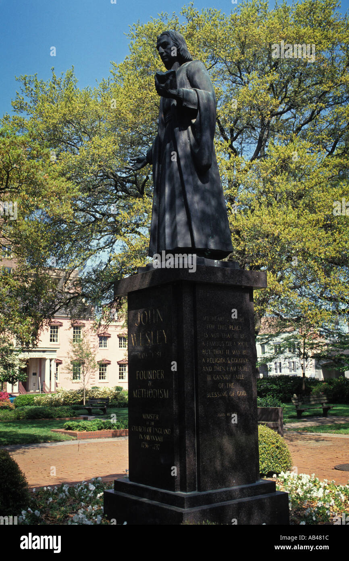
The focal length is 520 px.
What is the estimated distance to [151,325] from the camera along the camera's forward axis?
19.6ft

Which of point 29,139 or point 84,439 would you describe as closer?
point 29,139

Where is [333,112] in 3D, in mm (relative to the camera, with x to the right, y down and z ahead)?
(6152, -6511, 20062)

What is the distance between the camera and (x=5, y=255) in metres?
13.8

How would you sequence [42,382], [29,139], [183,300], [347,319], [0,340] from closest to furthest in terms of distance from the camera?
[183,300] → [29,139] → [347,319] → [0,340] → [42,382]

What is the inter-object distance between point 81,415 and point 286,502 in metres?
23.4

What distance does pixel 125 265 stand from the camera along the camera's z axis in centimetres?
1844

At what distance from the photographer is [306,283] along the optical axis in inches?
629

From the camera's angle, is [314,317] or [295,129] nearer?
[314,317]

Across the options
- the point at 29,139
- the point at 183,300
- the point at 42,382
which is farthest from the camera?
the point at 42,382

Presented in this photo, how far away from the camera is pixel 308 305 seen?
15.5m

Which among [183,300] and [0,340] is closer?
[183,300]

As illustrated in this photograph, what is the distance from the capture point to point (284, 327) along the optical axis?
81.7ft

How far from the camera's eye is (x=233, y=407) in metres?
5.72

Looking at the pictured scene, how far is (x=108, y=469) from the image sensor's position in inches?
440

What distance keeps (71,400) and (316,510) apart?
30245mm

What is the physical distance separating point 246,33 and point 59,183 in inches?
406

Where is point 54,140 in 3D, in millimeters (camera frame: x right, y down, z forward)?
(-5041, -5852, 21672)

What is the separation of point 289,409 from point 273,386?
572 centimetres

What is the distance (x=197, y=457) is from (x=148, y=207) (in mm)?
13215

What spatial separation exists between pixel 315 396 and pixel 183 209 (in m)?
19.7

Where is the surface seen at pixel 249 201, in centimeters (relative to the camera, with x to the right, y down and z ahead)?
(263, -277, 1811)

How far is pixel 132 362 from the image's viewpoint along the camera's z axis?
6285 mm
